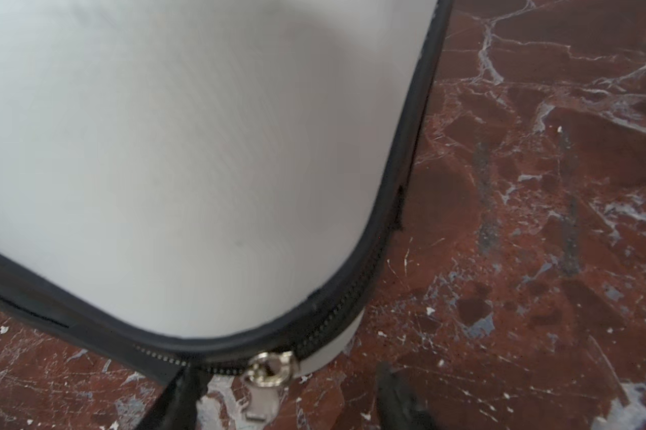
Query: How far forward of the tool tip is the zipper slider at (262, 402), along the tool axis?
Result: Looks like 2.0 inches.
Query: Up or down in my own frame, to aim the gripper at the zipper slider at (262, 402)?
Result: It's down.
